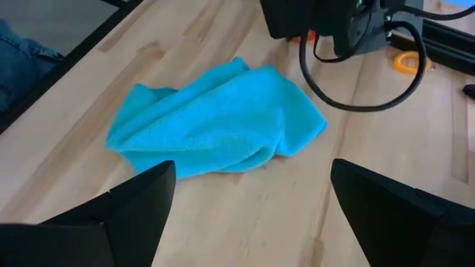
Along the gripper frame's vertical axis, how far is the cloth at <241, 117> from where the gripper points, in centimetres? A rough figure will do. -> 2cm down
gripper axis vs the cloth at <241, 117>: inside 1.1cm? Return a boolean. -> False
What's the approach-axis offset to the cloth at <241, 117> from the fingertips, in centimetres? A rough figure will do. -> 16cm
